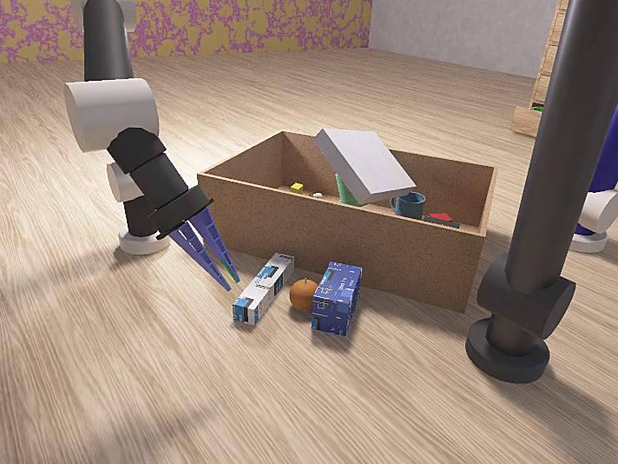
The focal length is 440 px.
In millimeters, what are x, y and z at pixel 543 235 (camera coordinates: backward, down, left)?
(-583, 4, -312)

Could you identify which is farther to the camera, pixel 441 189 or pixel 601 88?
pixel 441 189

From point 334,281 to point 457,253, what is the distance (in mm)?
229

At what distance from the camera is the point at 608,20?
0.439 metres

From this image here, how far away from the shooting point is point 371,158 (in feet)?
3.372

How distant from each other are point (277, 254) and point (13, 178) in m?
0.910

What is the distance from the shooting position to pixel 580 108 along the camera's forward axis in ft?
1.604

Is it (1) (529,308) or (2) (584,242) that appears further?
(2) (584,242)

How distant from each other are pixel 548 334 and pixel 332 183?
75.3 centimetres

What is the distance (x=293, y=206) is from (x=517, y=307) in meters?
0.454

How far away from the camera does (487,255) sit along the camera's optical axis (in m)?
1.047

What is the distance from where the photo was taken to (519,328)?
67.4 centimetres

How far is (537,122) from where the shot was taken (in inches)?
74.54

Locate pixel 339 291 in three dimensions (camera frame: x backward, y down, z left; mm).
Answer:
(-775, 104, -54)

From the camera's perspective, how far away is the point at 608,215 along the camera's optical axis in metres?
1.037

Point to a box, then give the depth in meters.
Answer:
(364, 164), 0.981 meters

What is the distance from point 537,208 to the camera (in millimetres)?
573

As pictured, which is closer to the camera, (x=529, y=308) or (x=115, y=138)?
(x=115, y=138)
